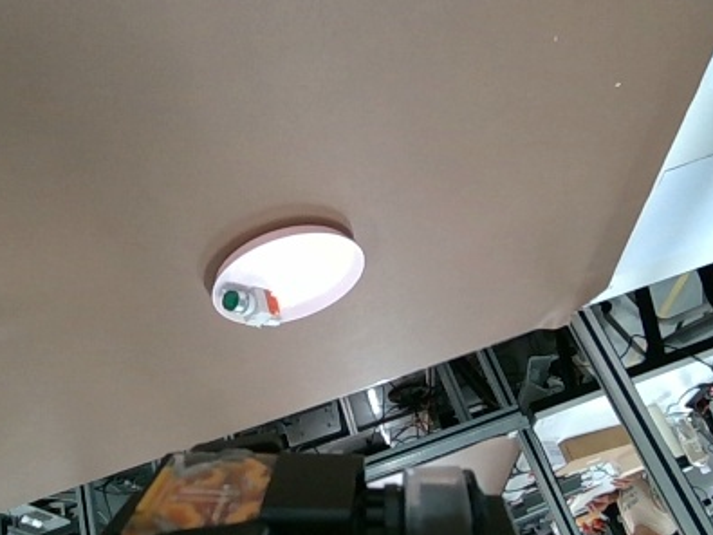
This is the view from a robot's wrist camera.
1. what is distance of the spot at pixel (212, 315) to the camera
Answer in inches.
I'd say 33.5 in.
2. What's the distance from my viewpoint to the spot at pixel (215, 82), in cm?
56.3 cm from the camera.
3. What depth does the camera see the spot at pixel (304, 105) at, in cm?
Estimated at 61.4 cm.
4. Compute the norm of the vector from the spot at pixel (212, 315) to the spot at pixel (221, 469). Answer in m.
Looks like 0.726 m.
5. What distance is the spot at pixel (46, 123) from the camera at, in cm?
Looks like 54.2 cm.
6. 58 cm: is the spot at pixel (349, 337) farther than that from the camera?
Yes.
